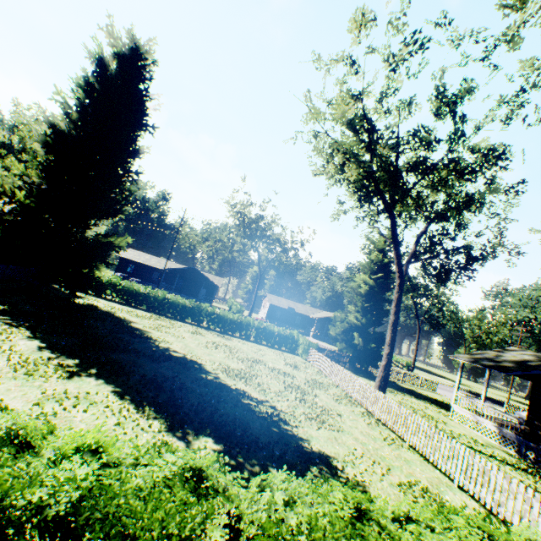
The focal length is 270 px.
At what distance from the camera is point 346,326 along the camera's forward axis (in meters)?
30.2

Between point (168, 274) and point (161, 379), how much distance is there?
48.4m

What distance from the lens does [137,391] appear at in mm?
9039

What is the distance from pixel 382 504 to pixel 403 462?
7751 millimetres

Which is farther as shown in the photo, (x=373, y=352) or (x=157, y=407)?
(x=373, y=352)

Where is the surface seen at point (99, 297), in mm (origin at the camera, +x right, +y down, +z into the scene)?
(-15830, 2541, 25016)

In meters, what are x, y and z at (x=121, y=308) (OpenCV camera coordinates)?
(-12.72, 3.21, 23.06)

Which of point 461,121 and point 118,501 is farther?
point 461,121

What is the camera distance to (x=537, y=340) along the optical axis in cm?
7806

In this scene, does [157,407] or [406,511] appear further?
[157,407]

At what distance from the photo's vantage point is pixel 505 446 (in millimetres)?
17109

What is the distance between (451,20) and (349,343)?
89.9 feet

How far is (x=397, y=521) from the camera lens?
3941mm

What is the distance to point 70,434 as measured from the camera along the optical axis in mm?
3422

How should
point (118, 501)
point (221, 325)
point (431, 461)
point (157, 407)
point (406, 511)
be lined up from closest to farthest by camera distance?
point (118, 501)
point (406, 511)
point (157, 407)
point (431, 461)
point (221, 325)

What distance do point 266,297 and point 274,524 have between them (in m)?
66.5

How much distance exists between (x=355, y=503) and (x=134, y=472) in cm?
328

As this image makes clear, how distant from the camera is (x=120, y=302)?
2639 centimetres

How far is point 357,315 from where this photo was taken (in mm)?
29281

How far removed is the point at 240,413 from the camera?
984 cm

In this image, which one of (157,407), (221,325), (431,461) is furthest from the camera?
(221,325)

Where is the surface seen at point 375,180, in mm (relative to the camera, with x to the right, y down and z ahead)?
(7064, -6043, 18156)

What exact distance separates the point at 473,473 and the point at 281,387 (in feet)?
27.6
